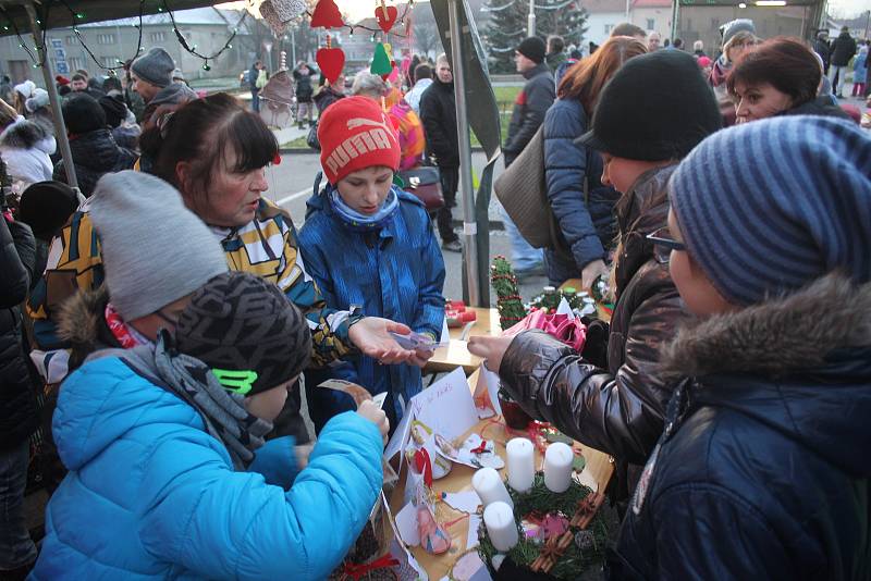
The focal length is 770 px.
How far is the scarf @ (208, 400) away from the blue scarf @ (363, 219), in m?
Somewhere around 0.81 meters.
Checking: how far is the scarf @ (208, 400) from my camera right now, in m?
1.08 meters from the camera.
Give me the width of the blue scarf @ (363, 219), please. Report lengths in m.
I'd say 0.15 meters.
Given the woman with dark hair @ (238, 224) and the navy knit hat @ (245, 332), return the one farther from the camera.
I'd go with the woman with dark hair.
What does the navy knit hat @ (245, 332) measure across, in m?
0.19 meters wide.
Tell me how long the white candle @ (520, 464) is, end to end. Report lengths in m.
0.10 meters or so.
